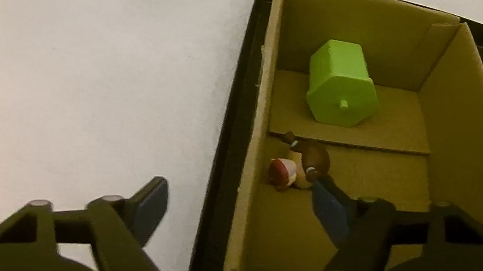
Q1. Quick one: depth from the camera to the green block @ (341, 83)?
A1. 21.8 cm from the camera.

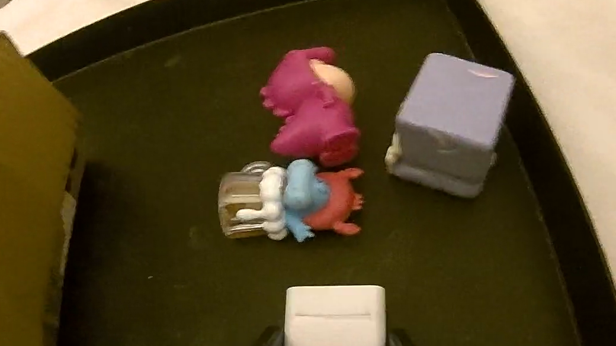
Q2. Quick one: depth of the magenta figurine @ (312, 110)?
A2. 17.5 cm from the camera.

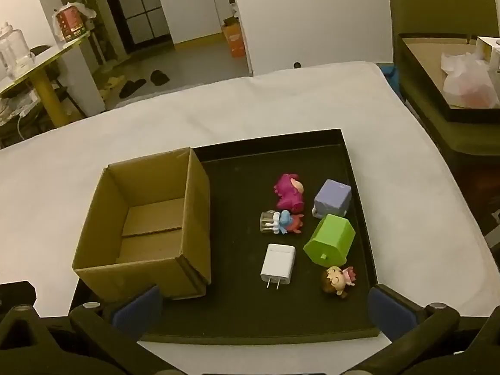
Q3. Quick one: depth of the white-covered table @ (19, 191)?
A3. 66.3 cm from the camera.

